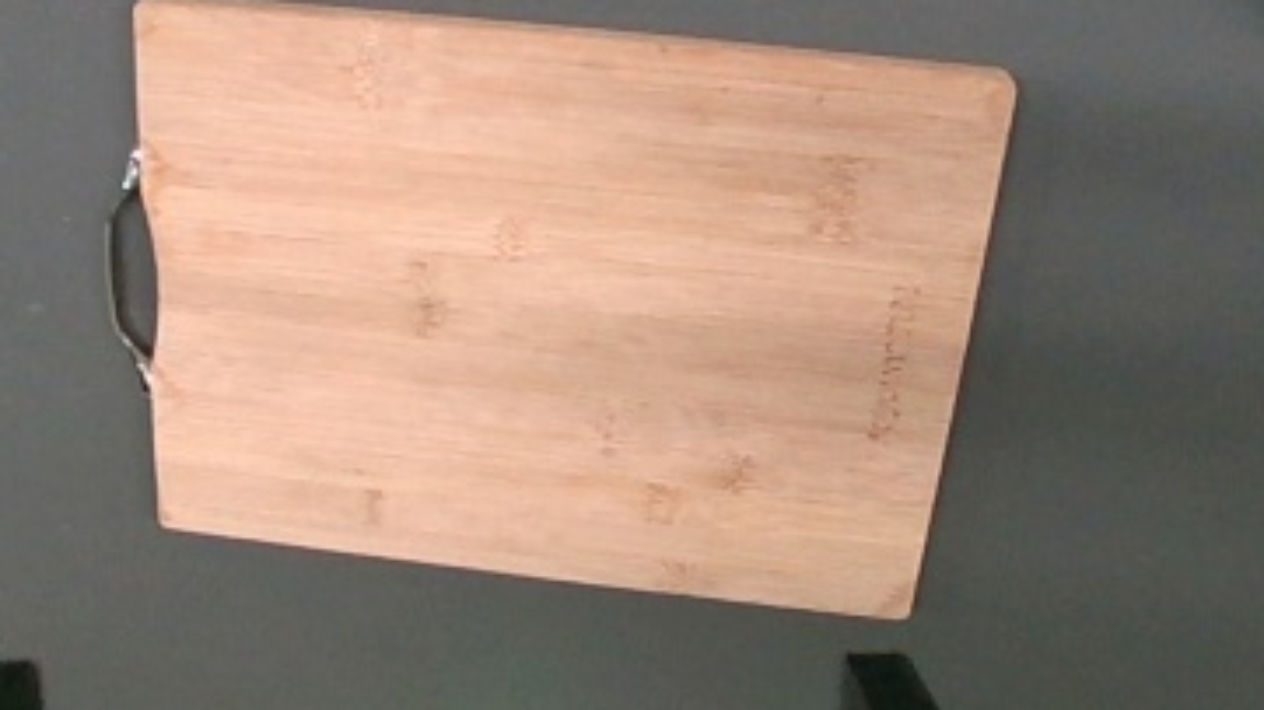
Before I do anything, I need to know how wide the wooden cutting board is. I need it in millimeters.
325 millimetres
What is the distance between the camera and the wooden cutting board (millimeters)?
It's about 541 millimetres away.
